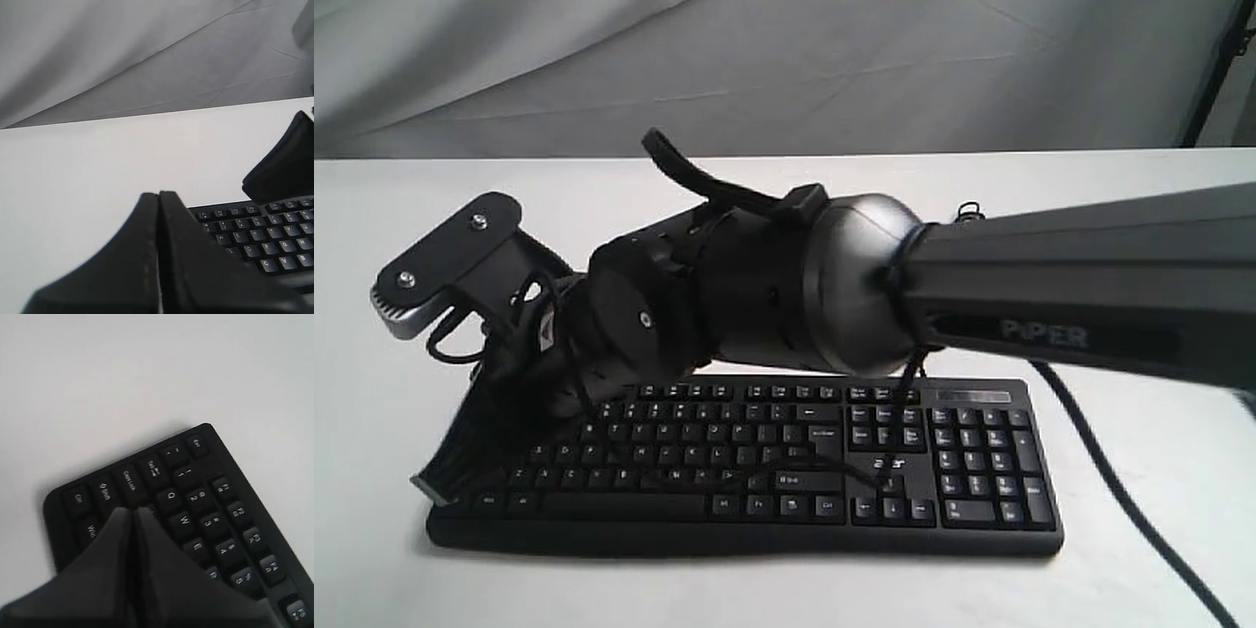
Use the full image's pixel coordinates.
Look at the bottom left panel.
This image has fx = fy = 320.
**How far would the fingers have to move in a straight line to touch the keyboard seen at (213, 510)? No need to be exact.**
about 12 cm

